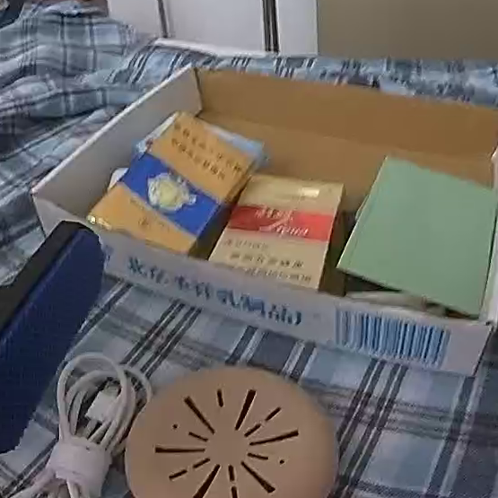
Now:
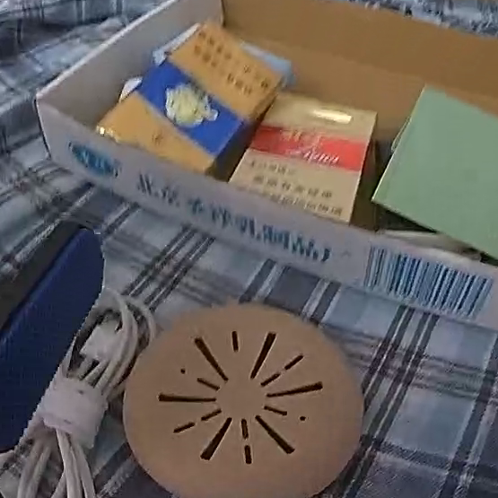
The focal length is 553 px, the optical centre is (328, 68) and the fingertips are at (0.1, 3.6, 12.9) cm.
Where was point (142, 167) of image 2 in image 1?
[131, 250]
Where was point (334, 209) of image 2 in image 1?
[304, 278]
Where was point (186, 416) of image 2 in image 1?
[179, 465]
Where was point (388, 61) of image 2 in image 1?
[357, 133]
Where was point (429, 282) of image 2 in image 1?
[393, 337]
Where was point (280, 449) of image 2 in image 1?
[263, 489]
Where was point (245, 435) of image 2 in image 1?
[232, 478]
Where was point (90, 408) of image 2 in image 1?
[96, 462]
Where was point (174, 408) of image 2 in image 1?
[169, 458]
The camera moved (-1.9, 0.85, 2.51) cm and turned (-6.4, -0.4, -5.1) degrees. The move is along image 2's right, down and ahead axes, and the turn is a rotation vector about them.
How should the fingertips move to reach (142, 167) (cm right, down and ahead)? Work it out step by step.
Match in image 1: (131, 250)
Lens distortion: too large to triangulate
Depth by eye ~ 22.9 cm
Right of the camera ~ -8.1 cm
Down from the camera ~ 4.3 cm
Offset = (right, down, depth) - fingertips = (-8.1, 4.3, 22.9) - (0.1, 3.6, 12.9) = (-8.2, 0.7, 10.0) cm
If I closed now, would that point be between the fingertips? no
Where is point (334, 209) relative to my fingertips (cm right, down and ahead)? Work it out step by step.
Match in image 1: (304, 278)
Lens distortion: significant, but it mostly cancels in the depth
With the camera's turn undone = (304, 278) rotated by (6.4, 0.4, 5.1) degrees = (293, 207)
Parallax in x = 293 - 334 = -41 px
Pixels from centre = 293 - 328 = -35 px
Depth = (focal length * move right - pixels from centre * move ahead) / parallax = (553 * (-1.9) - (-35) * 2.51) / (-41) = (-1050.7 - (-87.85)) / (-41) = -962.85 / (-41) = 23.5 cm
Right of the camera = (x - centre x) * depth / focal length = (334 - 328) * 23.5 / 553 = 0.3 cm
Down from the camera = (y - centre y) * depth / focal length = (209 - 68) * 23.5 / 553 = 6.0 cm
Offset = (right, down, depth) - fingertips = (0.3, 6.0, 23.5) - (0.1, 3.6, 12.9) = (0.2, 2.4, 10.6) cm
If I closed now, would that point be between the fingertips? no
